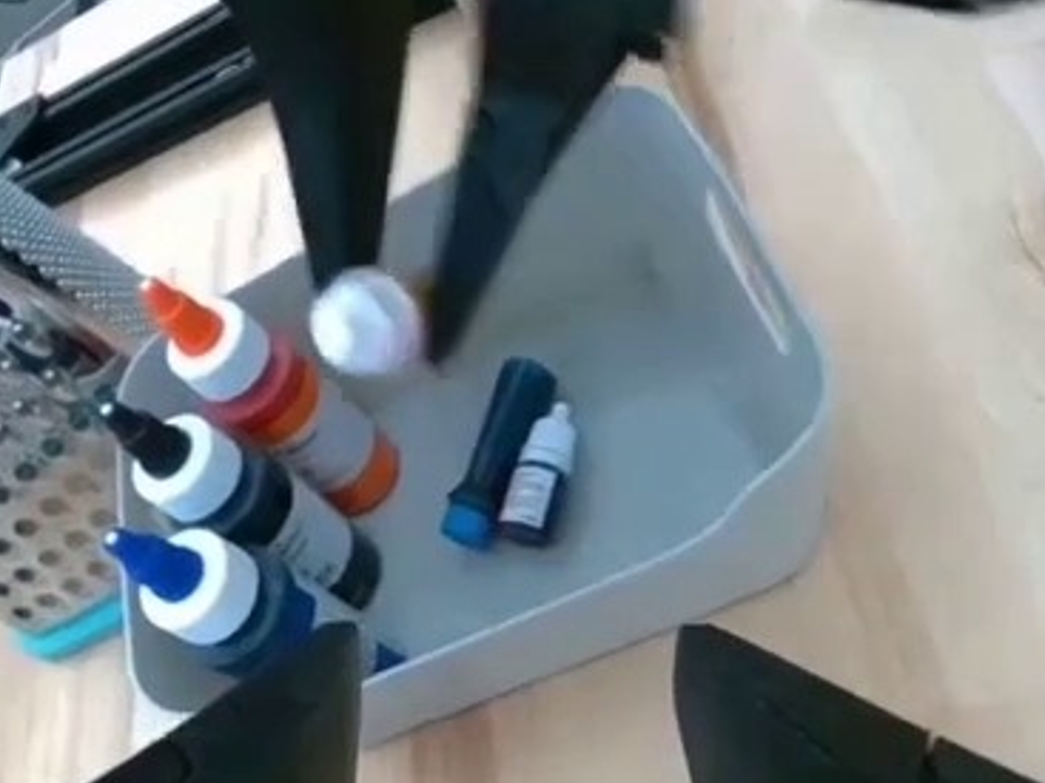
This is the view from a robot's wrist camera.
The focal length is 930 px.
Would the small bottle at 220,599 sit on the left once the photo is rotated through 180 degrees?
no
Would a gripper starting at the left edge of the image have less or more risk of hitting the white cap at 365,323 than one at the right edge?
more
